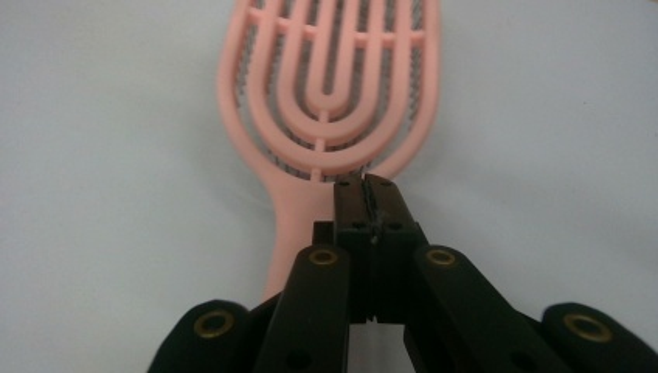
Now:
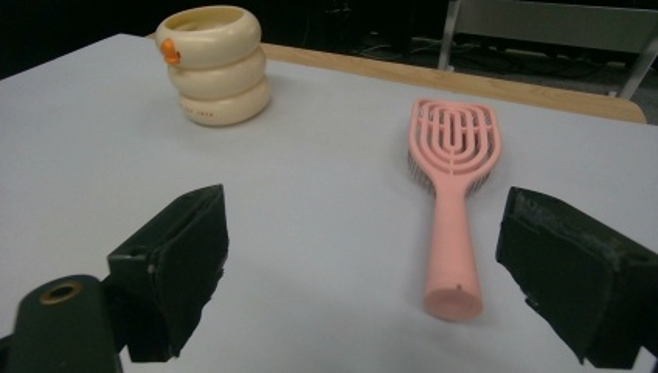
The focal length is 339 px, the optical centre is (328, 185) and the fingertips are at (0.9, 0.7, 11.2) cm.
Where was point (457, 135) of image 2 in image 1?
[341, 63]
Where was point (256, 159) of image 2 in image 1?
out of view
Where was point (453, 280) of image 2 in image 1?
out of view
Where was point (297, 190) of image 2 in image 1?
out of view
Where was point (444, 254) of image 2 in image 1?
out of view
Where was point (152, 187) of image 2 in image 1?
out of view
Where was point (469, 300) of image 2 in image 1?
out of view
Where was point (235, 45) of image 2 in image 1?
out of view
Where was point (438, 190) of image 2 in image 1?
[280, 225]
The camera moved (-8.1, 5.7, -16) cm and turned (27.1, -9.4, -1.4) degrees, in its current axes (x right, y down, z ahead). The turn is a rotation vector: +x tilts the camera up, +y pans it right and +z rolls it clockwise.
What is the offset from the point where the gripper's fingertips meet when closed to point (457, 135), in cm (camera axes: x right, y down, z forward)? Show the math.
Same point in image 1: (341, 63)
Lens distortion: small
Corrected for the turn = (341, 63) rotated by (-27.1, 9.4, 1.4) degrees = (397, 229)
Shift in y = 229 - 135 = 94 px
Pixels from centre = 229 - 185 = 44 px
Depth = (focal length * move down - pixels from centre * move ahead) / shift = (339 * 5.7 - 44 * (-16)) / 94 = (1932.3 - (-704)) / 94 = 2636.3 / 94 = 28.0 cm
Right of the camera = (x - centre x) * depth / focal length = (457 - 328) * 28.0 / 339 = 10.7 cm
Down from the camera = (y - centre y) * depth / focal length = (135 - 185) * 28.0 / 339 = -4.1 cm
From the fingertips = (right, down, depth) - fingertips = (10.7, -4.1, 28.0) - (0.9, 0.7, 11.2) = (9.8, -4.8, 16.8) cm
Is that point where the fingertips would close? no
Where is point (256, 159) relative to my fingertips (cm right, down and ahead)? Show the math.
Same point in image 1: out of view, so can't triangulate
Depth by eye ≈ 32.3 cm
Right of the camera = (x - centre x) * depth / focal length = (256 - 328) * 32.3 / 339 = -6.9 cm
Down from the camera = (y - centre y) * depth / focal length = (159 - 185) * 32.3 / 339 = -2.5 cm
From the fingertips = (right, down, depth) - fingertips = (-6.9, -2.5, 32.3) - (0.9, 0.7, 11.2) = (-7.8, -3.2, 21.1) cm
Is that point where the fingertips would close? no
